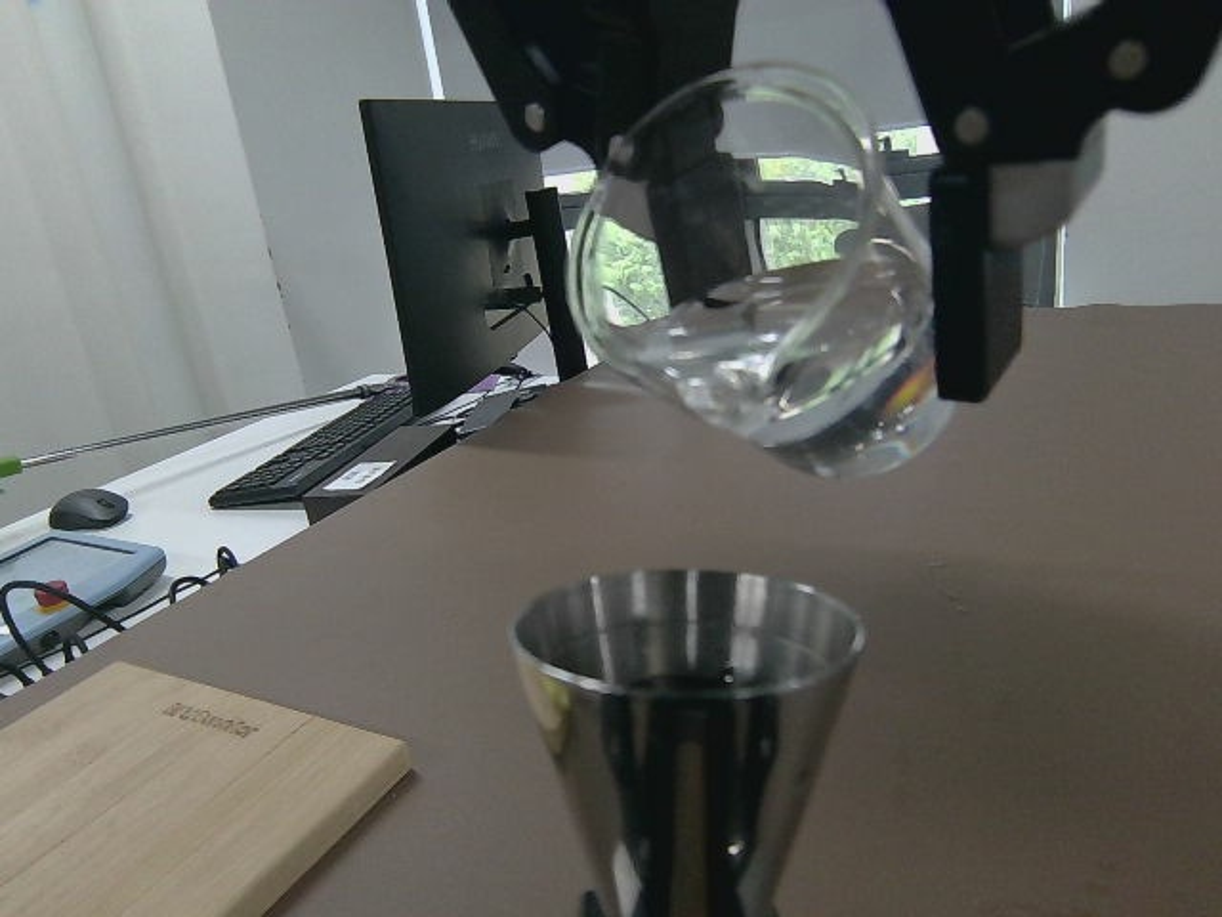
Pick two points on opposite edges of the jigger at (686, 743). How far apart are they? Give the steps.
Actual size ≈ 3.3 cm
Edge pixels: (545, 743), (825, 743)
Apparent size = 825 − 545 = 280 px
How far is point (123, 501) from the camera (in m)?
1.164
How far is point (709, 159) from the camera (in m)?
0.131
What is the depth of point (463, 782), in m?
0.427
